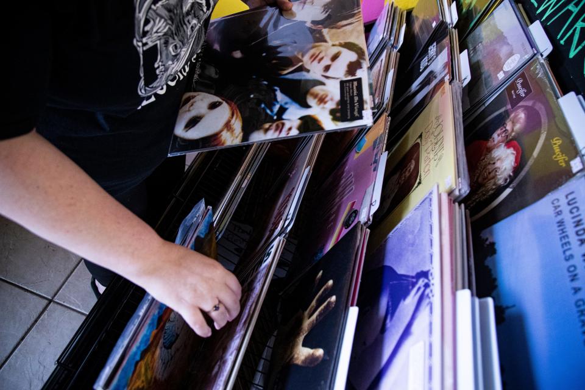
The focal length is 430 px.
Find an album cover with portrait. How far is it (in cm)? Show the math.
Location: (419, 164)
Edges: (375, 247), (452, 87)
Size in pixels = sqrt((452 - 375)^2 + (247 - 87)^2) = 178 px
Actual size ≈ 28.8 cm
Distance = focal length * actual size / size in pixels = 430 * 28.8 / 178 = 69.6 cm
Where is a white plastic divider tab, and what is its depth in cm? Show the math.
Location: (465, 68)
Edges: (465, 49), (465, 85)
Size in pixels = 85 - 49 = 36 px
Actual size ≈ 6.4 cm
Distance = focal length * actual size / size in pixels = 430 * 6.4 / 36 = 76.4 cm
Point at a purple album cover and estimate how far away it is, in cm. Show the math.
Location: (347, 193)
Edges: (311, 260), (384, 116)
Size in pixels = sqrt((384 - 311)^2 + (260 - 116)^2) = 161 px
Actual size ≈ 28.9 cm
Distance = focal length * actual size / size in pixels = 430 * 28.9 / 161 = 77.2 cm
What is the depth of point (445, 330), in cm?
47.0
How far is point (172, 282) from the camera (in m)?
0.444
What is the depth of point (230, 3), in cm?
98.2
